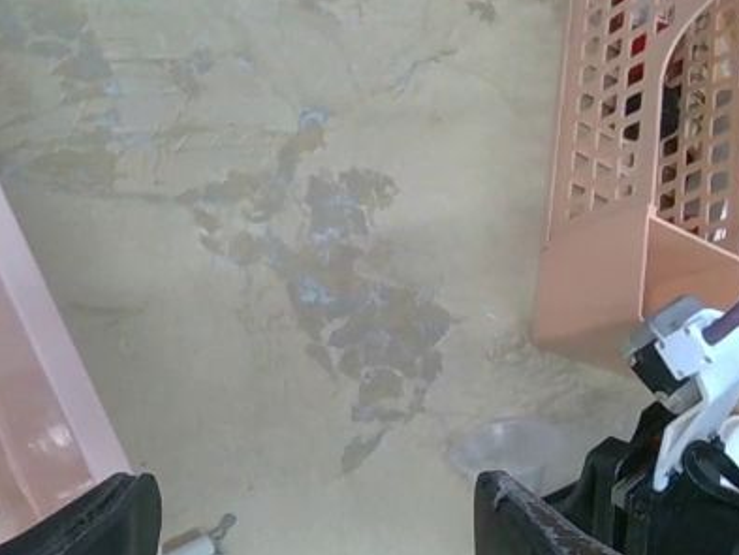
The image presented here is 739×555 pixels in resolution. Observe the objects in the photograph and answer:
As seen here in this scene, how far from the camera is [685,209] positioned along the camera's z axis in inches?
21.55

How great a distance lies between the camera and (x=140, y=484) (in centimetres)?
13.2

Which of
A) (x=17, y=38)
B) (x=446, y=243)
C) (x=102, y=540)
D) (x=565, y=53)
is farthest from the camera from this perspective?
(x=565, y=53)

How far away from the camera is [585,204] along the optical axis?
0.51m

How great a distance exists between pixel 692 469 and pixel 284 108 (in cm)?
28.0

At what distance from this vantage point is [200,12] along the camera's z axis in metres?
0.44

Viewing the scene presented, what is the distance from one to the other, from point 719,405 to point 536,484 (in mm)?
166

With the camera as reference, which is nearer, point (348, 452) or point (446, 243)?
point (348, 452)

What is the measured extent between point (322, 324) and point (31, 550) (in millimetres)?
342

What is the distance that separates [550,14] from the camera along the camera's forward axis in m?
0.58

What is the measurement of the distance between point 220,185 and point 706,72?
35.2cm

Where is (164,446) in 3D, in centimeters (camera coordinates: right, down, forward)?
(-9.9, 8.2, 38.2)

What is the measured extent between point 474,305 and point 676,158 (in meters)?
0.19

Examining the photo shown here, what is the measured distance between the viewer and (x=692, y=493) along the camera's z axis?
1.131 feet

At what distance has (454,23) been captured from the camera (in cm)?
53.4

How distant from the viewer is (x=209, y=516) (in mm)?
385

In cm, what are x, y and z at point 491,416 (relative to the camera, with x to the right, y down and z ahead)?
(7.3, 8.4, 48.3)

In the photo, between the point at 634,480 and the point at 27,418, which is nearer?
the point at 27,418

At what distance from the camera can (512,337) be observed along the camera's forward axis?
19.81 inches

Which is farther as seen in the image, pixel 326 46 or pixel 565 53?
pixel 565 53

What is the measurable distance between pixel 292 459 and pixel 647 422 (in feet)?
0.58

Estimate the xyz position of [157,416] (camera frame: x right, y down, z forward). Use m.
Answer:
(-0.103, 0.067, 0.383)

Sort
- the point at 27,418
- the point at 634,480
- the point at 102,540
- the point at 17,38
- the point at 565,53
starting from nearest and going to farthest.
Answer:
1. the point at 102,540
2. the point at 27,418
3. the point at 634,480
4. the point at 17,38
5. the point at 565,53
